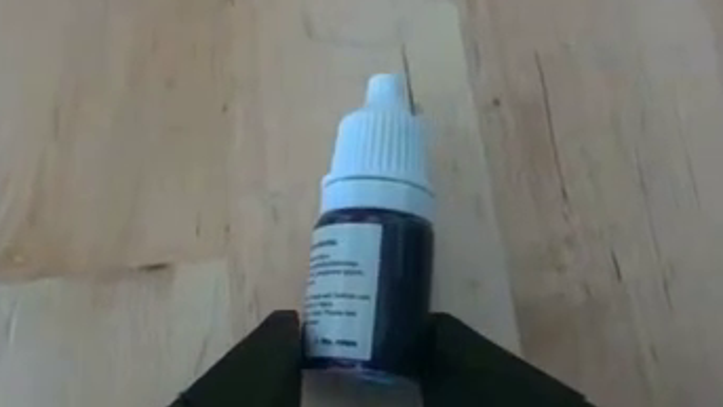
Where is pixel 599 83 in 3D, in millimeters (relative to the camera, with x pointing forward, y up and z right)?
(116, 20, 38)

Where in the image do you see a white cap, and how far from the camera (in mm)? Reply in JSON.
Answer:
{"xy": [378, 148], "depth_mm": 96}

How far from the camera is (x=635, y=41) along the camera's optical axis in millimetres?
118

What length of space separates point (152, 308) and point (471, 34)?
0.227 ft

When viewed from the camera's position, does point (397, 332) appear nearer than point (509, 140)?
Yes

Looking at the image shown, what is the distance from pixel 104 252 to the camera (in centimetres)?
10.7

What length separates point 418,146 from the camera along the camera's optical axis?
9.9 centimetres

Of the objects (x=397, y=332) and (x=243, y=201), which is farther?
(x=243, y=201)

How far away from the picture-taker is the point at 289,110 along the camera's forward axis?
0.114m

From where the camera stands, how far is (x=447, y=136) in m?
0.113

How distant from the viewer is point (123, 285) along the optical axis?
106 mm

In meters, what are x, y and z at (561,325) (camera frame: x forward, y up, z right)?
(0.105, -0.018, 0.030)

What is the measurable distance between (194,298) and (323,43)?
0.048 meters

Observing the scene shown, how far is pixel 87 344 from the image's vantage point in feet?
0.340

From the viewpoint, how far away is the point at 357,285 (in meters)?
0.090

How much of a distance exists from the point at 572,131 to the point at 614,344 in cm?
3.4

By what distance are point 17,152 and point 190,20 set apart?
3.8 cm
